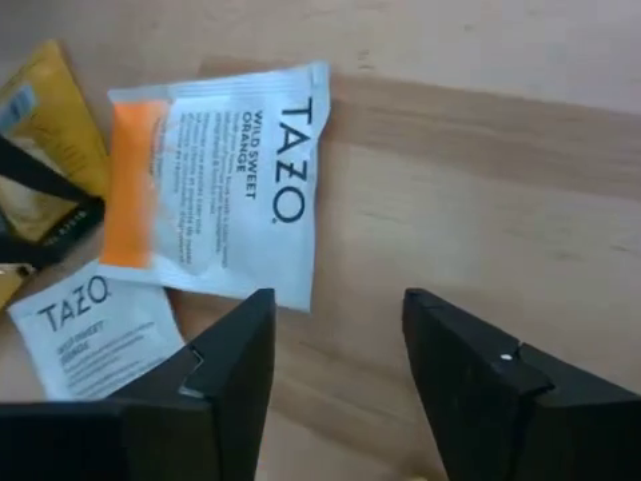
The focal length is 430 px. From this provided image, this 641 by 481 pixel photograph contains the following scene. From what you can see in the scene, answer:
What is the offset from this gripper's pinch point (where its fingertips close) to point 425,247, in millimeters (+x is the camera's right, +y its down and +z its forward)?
(19, -17, 3)

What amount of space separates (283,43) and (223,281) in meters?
0.073

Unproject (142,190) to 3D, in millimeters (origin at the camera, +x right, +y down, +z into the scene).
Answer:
(-59, -16, 142)

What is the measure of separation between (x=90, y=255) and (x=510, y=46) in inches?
5.70

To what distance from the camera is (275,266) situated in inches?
4.96

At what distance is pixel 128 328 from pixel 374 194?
0.300ft

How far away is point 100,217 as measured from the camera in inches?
5.88

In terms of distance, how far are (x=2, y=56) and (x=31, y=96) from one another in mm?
37

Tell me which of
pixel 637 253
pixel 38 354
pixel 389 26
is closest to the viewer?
pixel 637 253

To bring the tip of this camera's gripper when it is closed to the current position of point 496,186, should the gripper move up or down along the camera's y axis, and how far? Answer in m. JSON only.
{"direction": "up", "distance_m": 0.032}

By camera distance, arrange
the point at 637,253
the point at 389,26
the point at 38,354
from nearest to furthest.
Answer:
the point at 637,253 < the point at 389,26 < the point at 38,354

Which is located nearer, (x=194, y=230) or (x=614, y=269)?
(x=614, y=269)

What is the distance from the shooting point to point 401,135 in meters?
0.115

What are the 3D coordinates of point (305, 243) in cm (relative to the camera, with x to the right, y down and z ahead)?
(-0.4, 0.1, 12.2)

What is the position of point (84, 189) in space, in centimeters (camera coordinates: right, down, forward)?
(-8.3, -1.8, 15.1)

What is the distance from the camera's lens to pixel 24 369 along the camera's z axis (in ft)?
0.544

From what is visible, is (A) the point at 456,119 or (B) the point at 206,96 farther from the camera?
(B) the point at 206,96

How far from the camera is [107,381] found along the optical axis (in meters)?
0.145

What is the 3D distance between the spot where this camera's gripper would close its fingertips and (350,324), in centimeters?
1.0

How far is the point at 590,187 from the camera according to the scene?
0.099m

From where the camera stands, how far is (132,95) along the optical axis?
0.482ft

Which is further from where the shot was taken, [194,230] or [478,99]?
[194,230]

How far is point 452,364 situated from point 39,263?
0.130 metres

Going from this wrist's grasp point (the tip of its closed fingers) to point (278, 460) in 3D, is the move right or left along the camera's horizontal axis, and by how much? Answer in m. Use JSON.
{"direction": "left", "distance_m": 0.020}

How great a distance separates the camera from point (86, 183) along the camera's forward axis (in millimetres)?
151

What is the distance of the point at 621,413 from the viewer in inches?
1.84

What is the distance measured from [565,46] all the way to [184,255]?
116 millimetres
